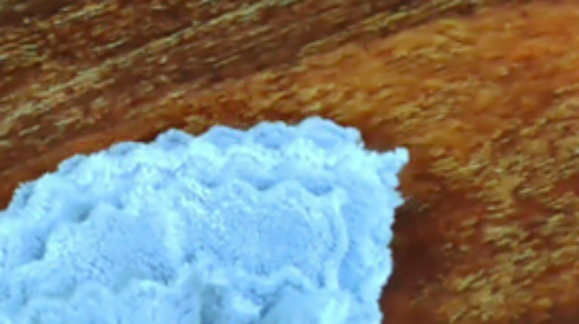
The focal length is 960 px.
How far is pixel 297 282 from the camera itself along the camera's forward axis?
19.3 centimetres

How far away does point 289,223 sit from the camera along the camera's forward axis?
7.83 inches

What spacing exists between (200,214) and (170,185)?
1.0cm

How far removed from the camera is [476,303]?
0.301 m

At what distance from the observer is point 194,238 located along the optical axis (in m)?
0.193

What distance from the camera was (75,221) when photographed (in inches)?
7.77

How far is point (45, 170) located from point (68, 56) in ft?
0.115

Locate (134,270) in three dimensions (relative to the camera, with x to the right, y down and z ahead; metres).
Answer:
(-0.030, 0.021, 0.186)

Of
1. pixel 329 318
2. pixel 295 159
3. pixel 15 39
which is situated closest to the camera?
pixel 329 318

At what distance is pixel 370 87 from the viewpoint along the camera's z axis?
0.292 m

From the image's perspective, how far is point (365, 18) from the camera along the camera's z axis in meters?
0.291

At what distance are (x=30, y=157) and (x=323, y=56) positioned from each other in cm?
9.3

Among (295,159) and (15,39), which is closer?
(295,159)

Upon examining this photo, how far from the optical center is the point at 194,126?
11.22 inches

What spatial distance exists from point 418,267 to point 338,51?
0.070 meters

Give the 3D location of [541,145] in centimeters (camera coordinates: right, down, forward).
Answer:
(7.5, -0.5, 30.1)

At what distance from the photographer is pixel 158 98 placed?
28.3 cm

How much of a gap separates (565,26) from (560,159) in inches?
1.57

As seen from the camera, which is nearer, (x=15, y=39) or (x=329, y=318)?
(x=329, y=318)

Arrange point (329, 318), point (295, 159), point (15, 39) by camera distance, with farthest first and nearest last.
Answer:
point (15, 39)
point (295, 159)
point (329, 318)

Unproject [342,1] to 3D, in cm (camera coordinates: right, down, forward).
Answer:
(1.6, -4.8, 29.0)

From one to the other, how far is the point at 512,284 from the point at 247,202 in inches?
5.11
